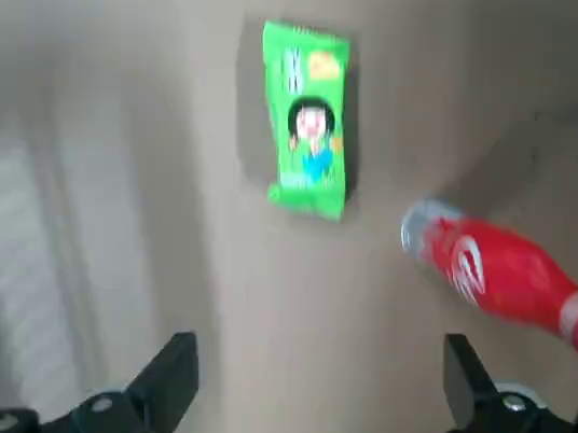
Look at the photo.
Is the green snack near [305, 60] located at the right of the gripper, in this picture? no
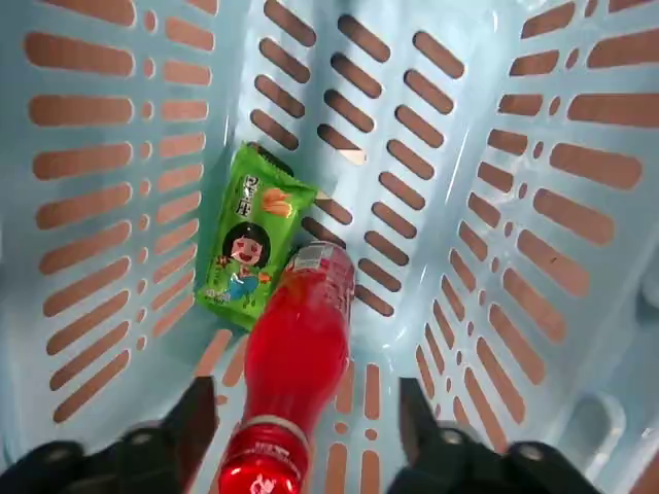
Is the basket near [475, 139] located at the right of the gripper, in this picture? yes
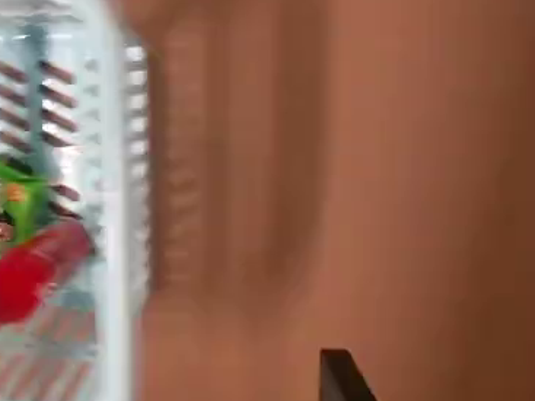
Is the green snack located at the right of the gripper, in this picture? no
